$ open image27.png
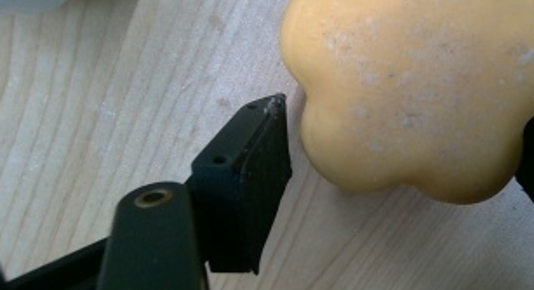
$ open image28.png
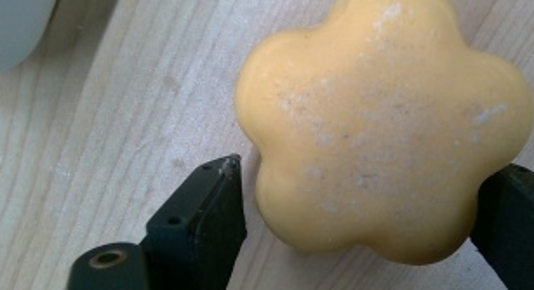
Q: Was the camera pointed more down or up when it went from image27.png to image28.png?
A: up
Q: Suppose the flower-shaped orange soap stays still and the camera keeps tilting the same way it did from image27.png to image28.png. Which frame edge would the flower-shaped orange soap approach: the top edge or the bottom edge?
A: the bottom edge
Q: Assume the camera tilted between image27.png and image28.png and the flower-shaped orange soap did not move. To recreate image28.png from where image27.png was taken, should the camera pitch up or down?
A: up
